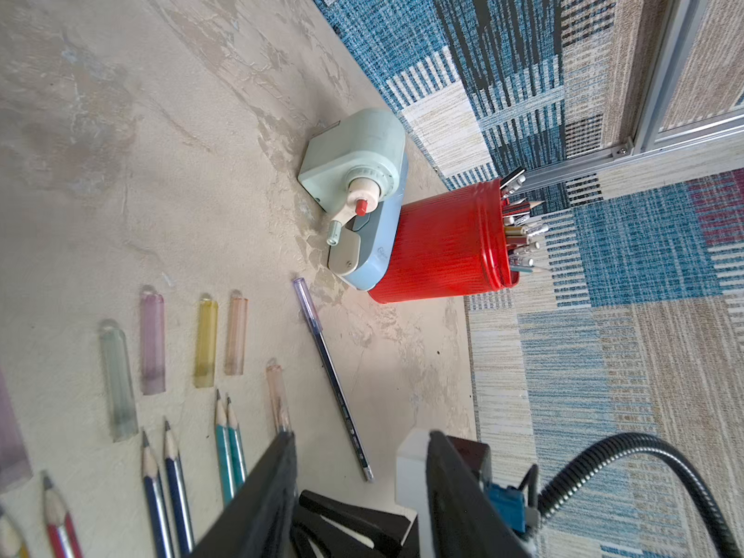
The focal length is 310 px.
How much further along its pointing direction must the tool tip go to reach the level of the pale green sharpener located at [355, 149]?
7.9 inches
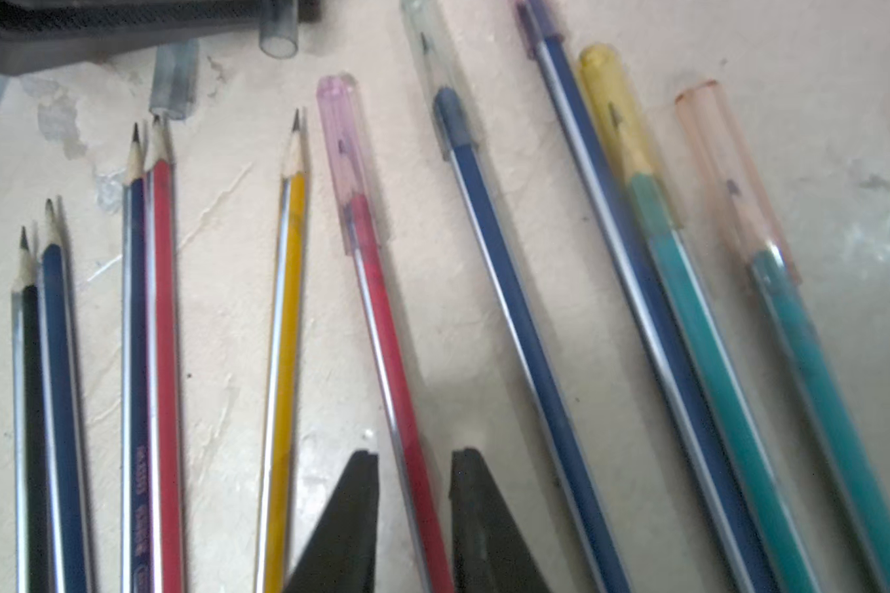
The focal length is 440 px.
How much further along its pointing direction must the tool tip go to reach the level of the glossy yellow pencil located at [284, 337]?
1.2 inches
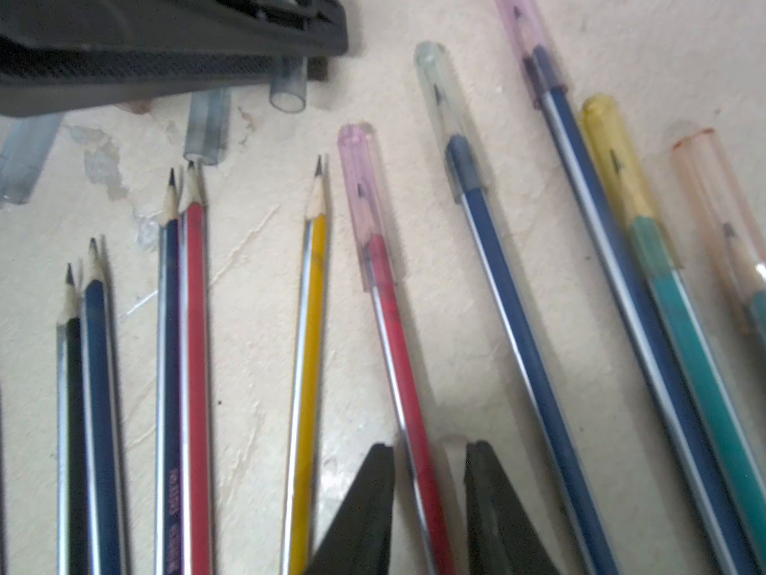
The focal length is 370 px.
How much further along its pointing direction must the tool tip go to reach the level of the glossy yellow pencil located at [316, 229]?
1.6 inches
